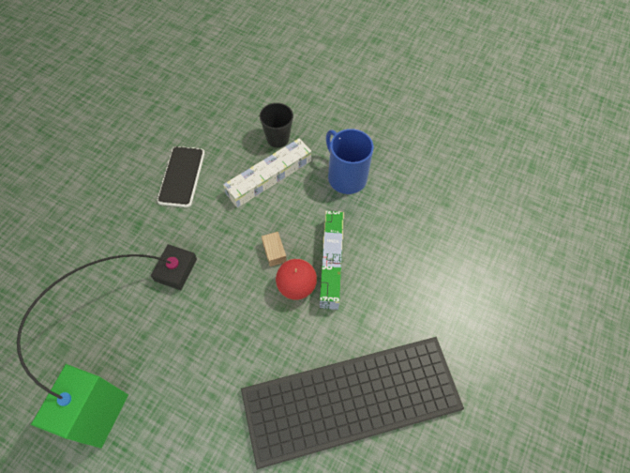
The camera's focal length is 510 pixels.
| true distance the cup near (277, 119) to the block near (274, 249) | 12 in. |
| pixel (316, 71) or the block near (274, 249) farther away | Pixel (316, 71). |
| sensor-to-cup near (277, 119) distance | 44 in. |
